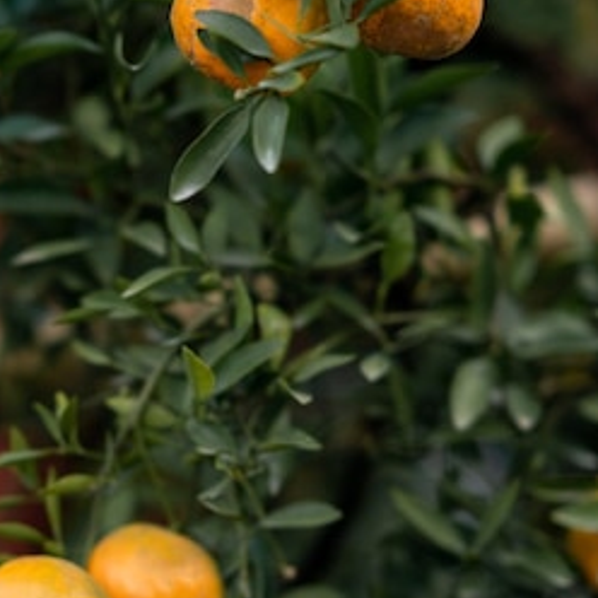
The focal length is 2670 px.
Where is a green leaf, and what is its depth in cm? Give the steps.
Pixel: (208, 153)
Opposite edges: (172, 198), (247, 104)
Apparent size = sqrt((247 - 172)**2 + (198 - 104)**2) = 120 px
Real size ~ 5.0 cm
Distance = focal length * real size / apparent size = 2670 * 5.0 / 120 = 111.2 cm
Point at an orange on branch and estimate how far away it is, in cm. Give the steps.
Pixel: (247, 3)
Opposite edges: (172, 3), (319, 27)
Apparent size = sqrt((319 - 172)**2 + (27 - 3)**2) = 149 px
Real size ~ 6.1 cm
Distance = focal length * real size / apparent size = 2670 * 6.1 / 149 = 109.3 cm
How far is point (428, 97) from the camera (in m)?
1.368
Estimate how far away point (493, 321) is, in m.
1.382
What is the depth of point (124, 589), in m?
1.204
